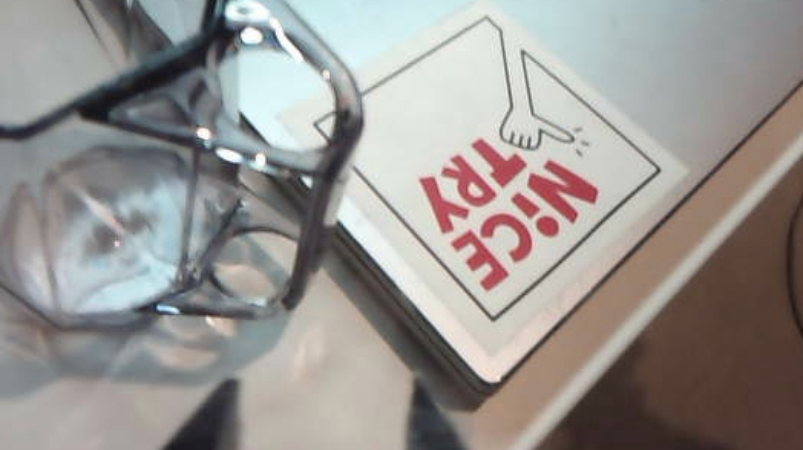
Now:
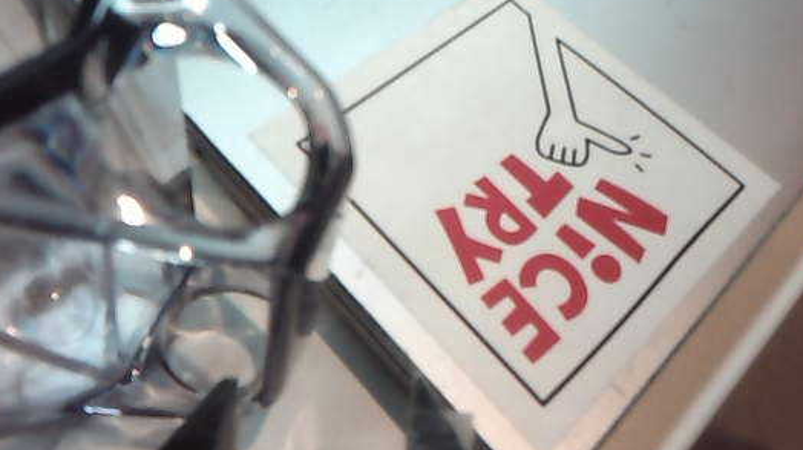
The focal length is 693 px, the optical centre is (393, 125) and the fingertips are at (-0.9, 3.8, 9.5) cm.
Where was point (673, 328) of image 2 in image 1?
[595, 271]
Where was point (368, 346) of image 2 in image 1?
[363, 278]
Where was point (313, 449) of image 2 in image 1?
[320, 354]
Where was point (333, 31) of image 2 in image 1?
[344, 36]
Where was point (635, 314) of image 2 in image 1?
[567, 260]
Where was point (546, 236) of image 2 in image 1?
[503, 201]
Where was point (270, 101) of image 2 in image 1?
[295, 91]
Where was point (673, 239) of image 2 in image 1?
[601, 207]
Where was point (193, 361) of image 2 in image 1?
[230, 286]
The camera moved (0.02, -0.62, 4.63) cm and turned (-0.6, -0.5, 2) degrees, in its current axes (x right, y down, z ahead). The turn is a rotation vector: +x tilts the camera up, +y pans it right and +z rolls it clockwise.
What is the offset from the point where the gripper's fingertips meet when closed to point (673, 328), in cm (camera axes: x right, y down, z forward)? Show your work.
Match in image 1: (595, 271)
Lens distortion: small
Corrected for the turn = (595, 271) rotated by (0.6, 0.5, -2) degrees = (606, 257)
Shift in y = 257 − 328 = -71 px
Pixels from centre = 257 − 125 = 132 px
Depth = (focal length × move down − pixels from centre × move ahead) / shift = (693 × (-0.62) − 132 × 4.63) / (-71) = (-429.66 − 611.16) / (-71) = -1040.82 / (-71) = 14.7 cm
Right of the camera = (x − centre x) × depth / focal length = (673 − 393) × 14.7 / 693 = 5.9 cm
Down from the camera = (y − centre y) × depth / focal length = (328 − 125) × 14.7 / 693 = 4.3 cm
From the fingertips = (right, down, depth) − fingertips = (5.9, 4.3, 14.7) − (-0.9, 3.8, 9.5) = (6.8, 0.5, 5.2) cm
Between the fingers? no
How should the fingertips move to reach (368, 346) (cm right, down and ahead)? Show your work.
Match in image 1: (363, 278)
Lens distortion: small
Corrected for the turn = (363, 278) rotated by (0.6, 0.5, -2) degrees = (374, 271)
Shift in y = 271 − 346 = -75 px
Pixels from centre = 271 − 125 = 146 px
Depth = (focal length × move down − pixels from centre × move ahead) / shift = (693 × (-0.62) − 146 × 4.63) / (-75) = (-429.66 − 675.98) / (-75) = -1105.64 / (-75) = 14.7 cm
Right of the camera = (x − centre x) × depth / focal length = (368 − 393) × 14.7 / 693 = -0.5 cm
Down from the camera = (y − centre y) × depth / focal length = (346 − 125) × 14.7 / 693 = 4.7 cm
From the fingertips = (right, down, depth) − fingertips = (-0.5, 4.7, 14.7) − (-0.9, 3.8, 9.5) = (0.4, 0.9, 5.2) cm
Between the fingers? no
